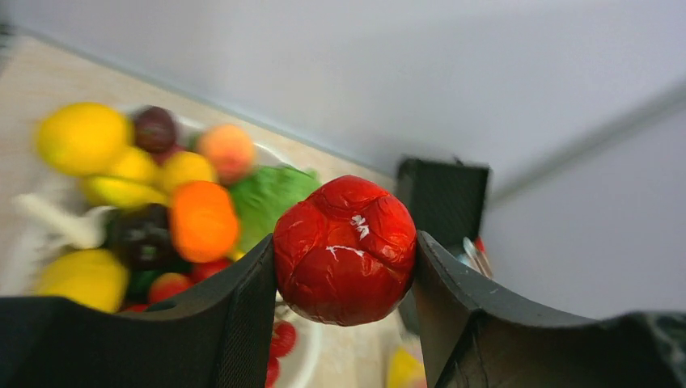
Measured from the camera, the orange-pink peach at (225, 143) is 42 centimetres away.
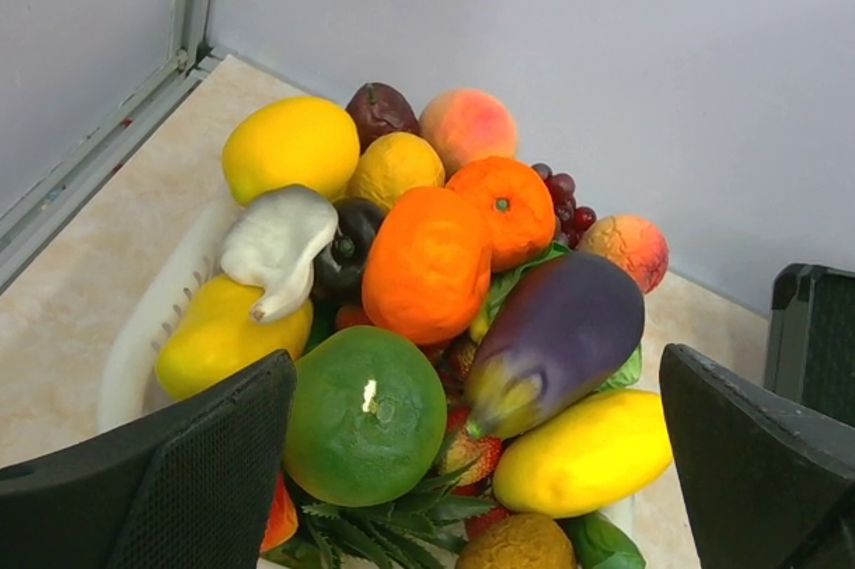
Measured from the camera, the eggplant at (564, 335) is 30 centimetres away.
